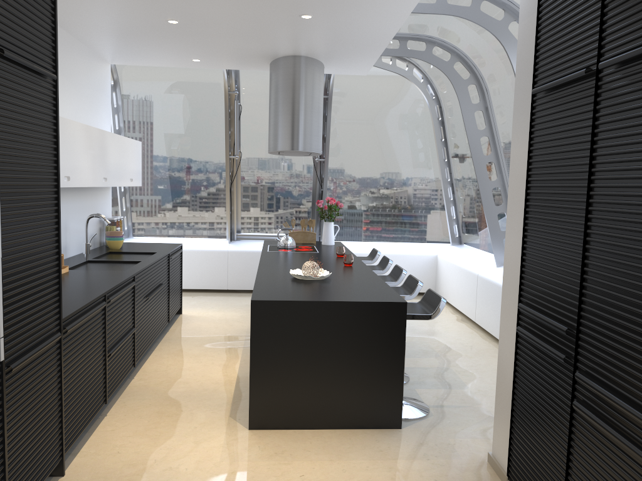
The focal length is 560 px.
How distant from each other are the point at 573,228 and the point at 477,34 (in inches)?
146

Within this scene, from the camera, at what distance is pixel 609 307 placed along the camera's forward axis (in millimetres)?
2090

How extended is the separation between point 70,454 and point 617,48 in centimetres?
342

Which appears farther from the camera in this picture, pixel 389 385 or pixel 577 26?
pixel 389 385

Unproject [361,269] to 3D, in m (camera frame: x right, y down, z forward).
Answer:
(0.36, 0.26, 4.95)

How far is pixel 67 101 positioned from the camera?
200 inches

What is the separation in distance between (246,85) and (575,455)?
642cm

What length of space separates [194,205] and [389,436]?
18.1 feet

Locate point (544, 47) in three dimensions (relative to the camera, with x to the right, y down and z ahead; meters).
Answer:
(1.08, -0.94, 2.70)

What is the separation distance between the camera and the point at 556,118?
254cm

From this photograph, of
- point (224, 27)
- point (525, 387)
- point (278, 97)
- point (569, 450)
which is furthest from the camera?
point (278, 97)

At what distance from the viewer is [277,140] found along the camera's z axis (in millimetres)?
5853

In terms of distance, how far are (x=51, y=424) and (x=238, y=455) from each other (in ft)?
3.43

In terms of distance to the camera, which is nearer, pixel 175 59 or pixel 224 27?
pixel 224 27

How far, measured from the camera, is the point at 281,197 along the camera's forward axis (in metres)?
8.27

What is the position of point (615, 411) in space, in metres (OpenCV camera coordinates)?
(1.08, 0.63, 2.04)

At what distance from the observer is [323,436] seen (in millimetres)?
3534

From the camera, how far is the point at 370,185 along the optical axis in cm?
829

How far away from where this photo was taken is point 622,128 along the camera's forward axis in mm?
2038

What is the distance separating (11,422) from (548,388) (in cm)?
237

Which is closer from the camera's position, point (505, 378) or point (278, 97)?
point (505, 378)

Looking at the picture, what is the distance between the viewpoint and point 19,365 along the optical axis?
2.40m

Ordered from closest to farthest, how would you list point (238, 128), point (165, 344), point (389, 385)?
point (389, 385), point (165, 344), point (238, 128)
